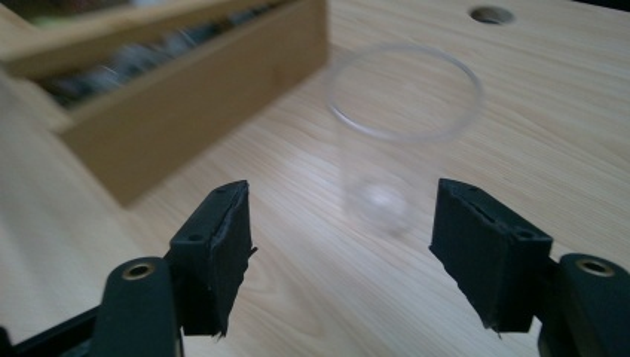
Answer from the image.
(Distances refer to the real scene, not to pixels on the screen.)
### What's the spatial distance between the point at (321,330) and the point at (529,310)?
around 0.121m

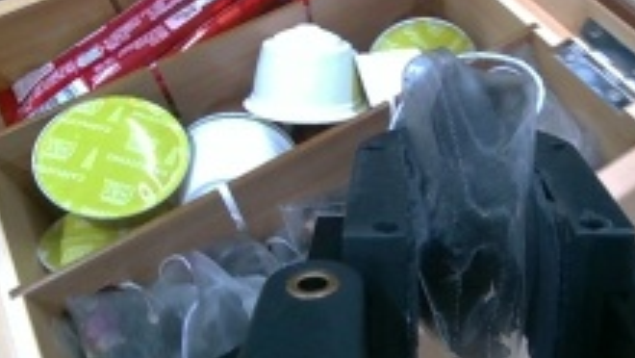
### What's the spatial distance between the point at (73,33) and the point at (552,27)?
around 0.219m

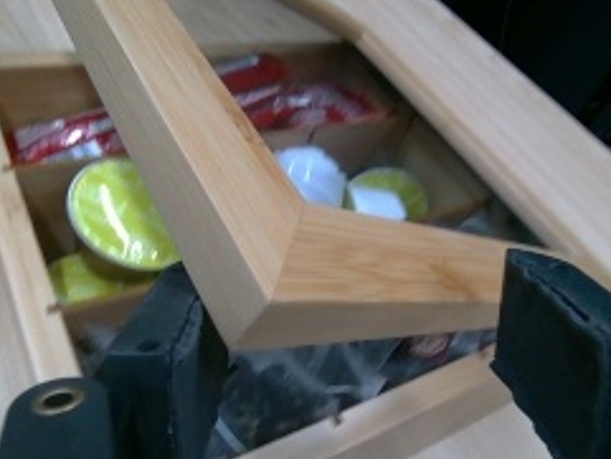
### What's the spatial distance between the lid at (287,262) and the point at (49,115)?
around 0.236m

